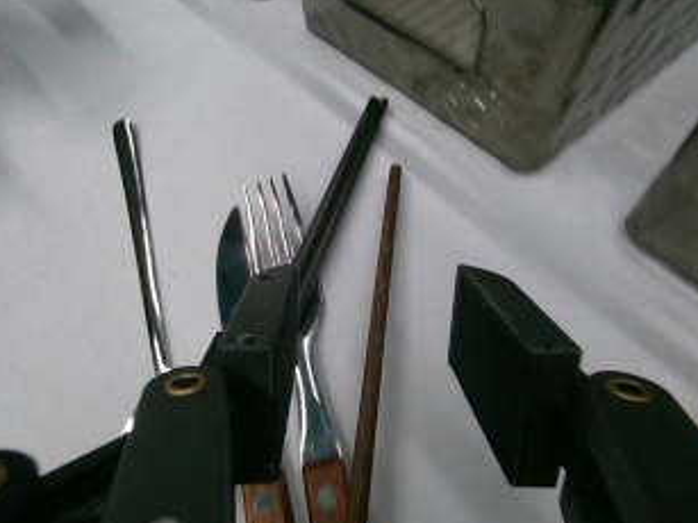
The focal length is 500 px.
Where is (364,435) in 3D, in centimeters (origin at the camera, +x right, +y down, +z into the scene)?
(0.5, 5.5, 15.5)

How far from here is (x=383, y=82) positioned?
0.24 m

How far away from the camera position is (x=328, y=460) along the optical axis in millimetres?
148

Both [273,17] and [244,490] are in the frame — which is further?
[273,17]

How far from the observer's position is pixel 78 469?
60mm

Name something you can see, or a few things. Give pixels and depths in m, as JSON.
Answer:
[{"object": "spoon", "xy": [139, 233], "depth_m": 0.205}, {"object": "wood-handled knife", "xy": [233, 271], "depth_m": 0.191}, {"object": "black chopstick", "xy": [339, 187], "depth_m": 0.202}, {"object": "fork", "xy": [271, 226], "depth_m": 0.202}, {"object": "brown chopstick", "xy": [380, 289], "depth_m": 0.181}]

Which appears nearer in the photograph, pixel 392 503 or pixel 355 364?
pixel 392 503

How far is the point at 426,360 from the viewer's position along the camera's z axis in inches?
6.70

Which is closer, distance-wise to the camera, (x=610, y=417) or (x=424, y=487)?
(x=610, y=417)

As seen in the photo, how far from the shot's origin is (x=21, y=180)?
227mm

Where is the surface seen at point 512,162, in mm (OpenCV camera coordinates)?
(67, -40, 205)

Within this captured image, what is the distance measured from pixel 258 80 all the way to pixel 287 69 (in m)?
0.02

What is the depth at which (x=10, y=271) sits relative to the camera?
7.92 inches

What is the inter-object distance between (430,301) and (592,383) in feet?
0.37

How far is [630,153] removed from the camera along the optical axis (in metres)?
0.21

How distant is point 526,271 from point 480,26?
0.289 ft

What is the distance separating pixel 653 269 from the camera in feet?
0.60

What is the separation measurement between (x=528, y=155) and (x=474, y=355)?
13.3cm
